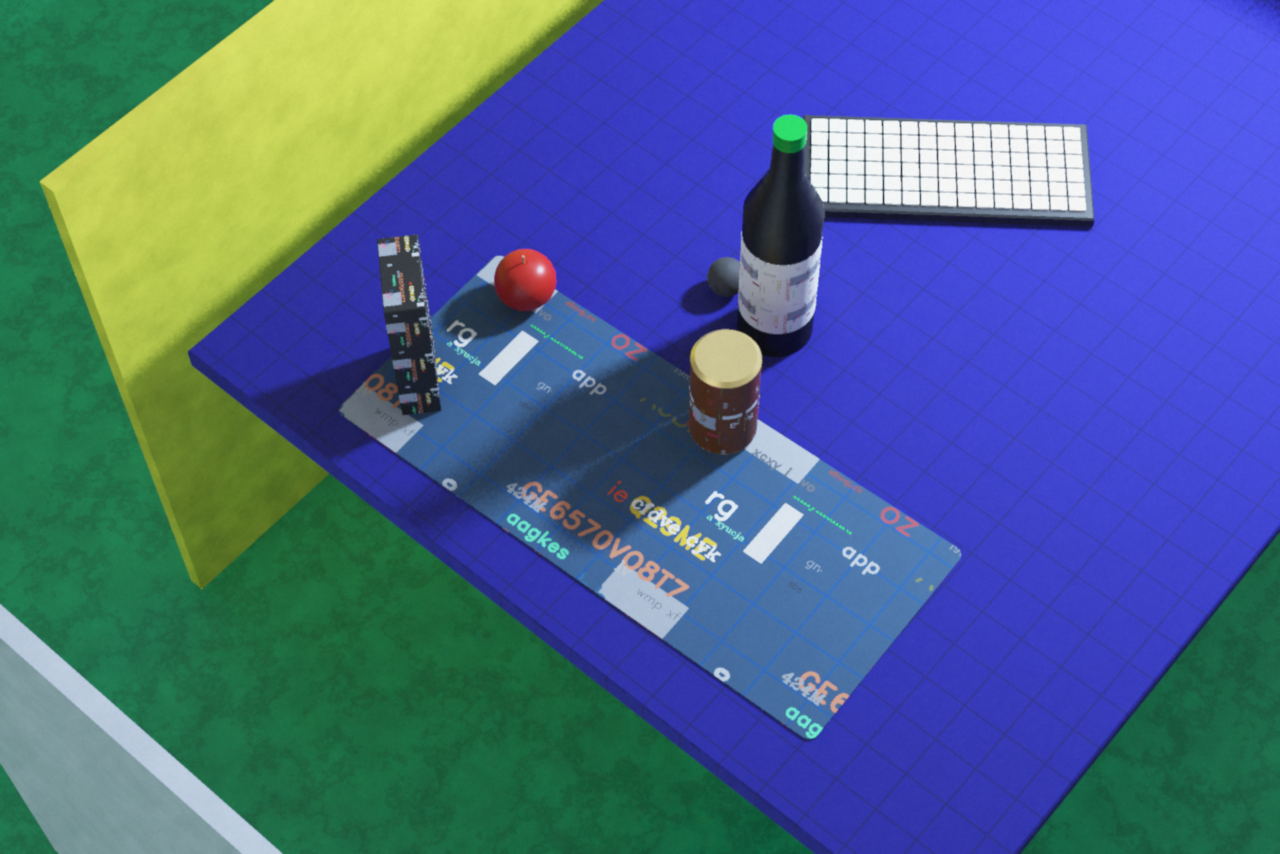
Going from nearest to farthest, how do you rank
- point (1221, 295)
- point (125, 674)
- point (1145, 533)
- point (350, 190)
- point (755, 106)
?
point (1145, 533) → point (1221, 295) → point (755, 106) → point (350, 190) → point (125, 674)

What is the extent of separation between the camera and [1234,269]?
2178mm

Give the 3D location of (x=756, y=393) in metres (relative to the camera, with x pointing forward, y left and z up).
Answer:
(1.997, -0.109, 0.031)

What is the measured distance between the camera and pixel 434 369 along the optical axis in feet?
6.656

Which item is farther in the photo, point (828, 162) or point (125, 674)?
point (125, 674)

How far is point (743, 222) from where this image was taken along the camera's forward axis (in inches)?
78.53

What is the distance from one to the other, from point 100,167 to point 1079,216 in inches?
38.82

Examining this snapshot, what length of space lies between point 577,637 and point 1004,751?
15.61 inches

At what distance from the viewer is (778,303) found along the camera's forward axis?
2048mm

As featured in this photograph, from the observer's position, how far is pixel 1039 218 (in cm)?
220.1

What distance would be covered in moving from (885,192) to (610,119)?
0.309 metres

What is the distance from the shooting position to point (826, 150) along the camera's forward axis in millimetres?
2246

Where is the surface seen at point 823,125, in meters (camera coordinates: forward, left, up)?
(2.265, -0.194, 0.319)

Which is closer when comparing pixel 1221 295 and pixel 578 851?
pixel 1221 295

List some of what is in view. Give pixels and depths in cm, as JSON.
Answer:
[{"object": "ball", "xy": [724, 276], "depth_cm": 213.3}, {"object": "box", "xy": [409, 324], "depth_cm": 196.4}]

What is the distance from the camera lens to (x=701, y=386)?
197.3cm

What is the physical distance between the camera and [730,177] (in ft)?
7.379

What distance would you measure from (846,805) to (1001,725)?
16.1 cm
